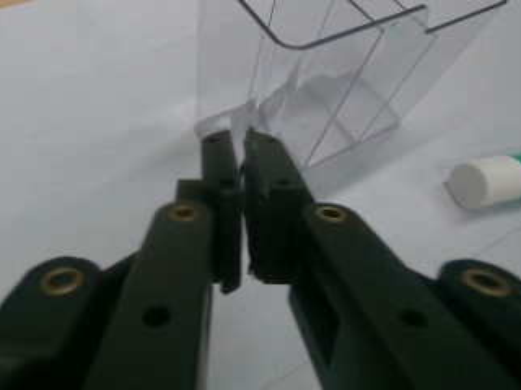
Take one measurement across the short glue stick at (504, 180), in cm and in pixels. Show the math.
Actual size ~ 2.5 cm
Edges: (500, 156), (509, 200)
Size in pixels = sqrt((509 - 500)**2 + (200 - 156)**2) = 45 px
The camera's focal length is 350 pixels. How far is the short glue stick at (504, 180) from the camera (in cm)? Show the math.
Depth = focal length * actual size / size in pixels = 350 * 2.5 / 45 = 19.4 cm
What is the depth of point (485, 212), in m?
0.203
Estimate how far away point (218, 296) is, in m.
0.171
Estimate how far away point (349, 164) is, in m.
0.212
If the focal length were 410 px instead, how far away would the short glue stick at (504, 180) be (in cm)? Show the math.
Depth = focal length * actual size / size in pixels = 410 * 2.5 / 45 = 22.8 cm
